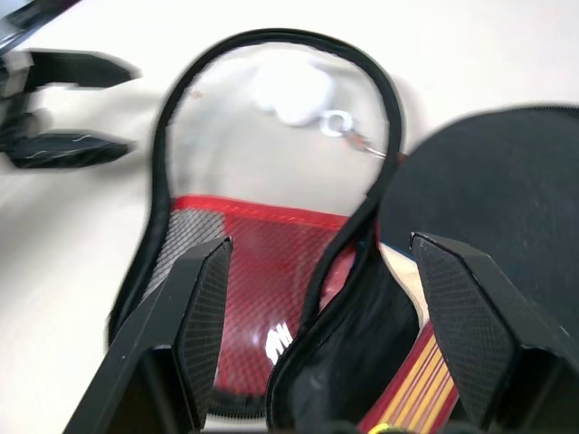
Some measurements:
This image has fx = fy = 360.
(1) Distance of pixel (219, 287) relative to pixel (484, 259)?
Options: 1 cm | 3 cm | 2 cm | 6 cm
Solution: 6 cm
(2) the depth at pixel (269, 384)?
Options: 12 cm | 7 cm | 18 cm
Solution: 18 cm
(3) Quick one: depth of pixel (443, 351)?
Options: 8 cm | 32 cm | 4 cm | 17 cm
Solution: 8 cm
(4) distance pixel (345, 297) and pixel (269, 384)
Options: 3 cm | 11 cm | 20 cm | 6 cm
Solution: 6 cm
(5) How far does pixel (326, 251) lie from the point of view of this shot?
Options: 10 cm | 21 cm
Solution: 21 cm
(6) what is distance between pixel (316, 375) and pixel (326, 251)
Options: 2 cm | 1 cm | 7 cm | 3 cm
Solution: 7 cm
